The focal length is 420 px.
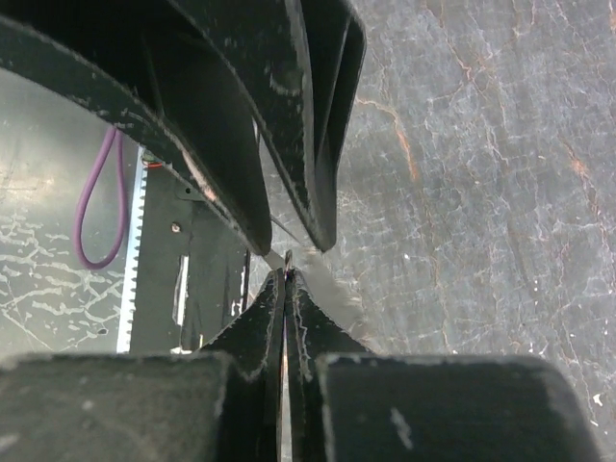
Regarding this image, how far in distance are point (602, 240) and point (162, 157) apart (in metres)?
0.456

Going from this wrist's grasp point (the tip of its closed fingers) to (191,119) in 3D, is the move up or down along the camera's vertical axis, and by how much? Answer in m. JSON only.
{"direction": "up", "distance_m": 0.050}

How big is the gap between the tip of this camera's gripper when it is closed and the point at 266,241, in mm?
23

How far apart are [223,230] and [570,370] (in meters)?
0.371

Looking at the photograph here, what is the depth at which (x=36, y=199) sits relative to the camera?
43.7 cm

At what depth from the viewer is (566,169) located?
436 millimetres

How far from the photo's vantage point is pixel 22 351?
0.420m

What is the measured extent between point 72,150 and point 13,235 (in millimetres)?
111

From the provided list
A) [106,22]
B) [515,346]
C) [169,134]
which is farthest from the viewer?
[515,346]

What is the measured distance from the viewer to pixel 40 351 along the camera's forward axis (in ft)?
1.377

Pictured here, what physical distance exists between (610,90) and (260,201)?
45.7 centimetres

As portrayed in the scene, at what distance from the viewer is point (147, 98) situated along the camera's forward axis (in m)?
0.106

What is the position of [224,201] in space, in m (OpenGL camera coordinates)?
(-0.028, 0.010, -0.139)

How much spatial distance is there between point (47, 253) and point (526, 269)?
498mm

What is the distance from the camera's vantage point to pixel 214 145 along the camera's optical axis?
0.440ft

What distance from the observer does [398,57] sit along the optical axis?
0.453 m

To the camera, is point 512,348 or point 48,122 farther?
point 48,122

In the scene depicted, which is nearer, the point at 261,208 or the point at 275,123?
the point at 275,123

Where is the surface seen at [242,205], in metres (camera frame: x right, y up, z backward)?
(-0.024, 0.009, -0.148)

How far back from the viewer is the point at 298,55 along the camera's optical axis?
9.0 centimetres

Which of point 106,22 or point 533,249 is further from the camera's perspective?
point 533,249

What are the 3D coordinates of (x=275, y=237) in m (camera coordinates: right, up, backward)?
(-0.034, -0.007, -0.431)

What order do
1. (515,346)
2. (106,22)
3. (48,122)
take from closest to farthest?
(106,22) < (515,346) < (48,122)

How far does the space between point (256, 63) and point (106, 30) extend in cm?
3.7

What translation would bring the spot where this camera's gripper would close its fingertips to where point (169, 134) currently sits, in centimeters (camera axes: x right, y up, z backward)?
(-3.1, 4.4, 3.4)

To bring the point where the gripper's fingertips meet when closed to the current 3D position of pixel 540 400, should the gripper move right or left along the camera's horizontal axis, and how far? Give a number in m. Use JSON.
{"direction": "right", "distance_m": 0.026}

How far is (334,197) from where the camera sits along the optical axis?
0.156 meters
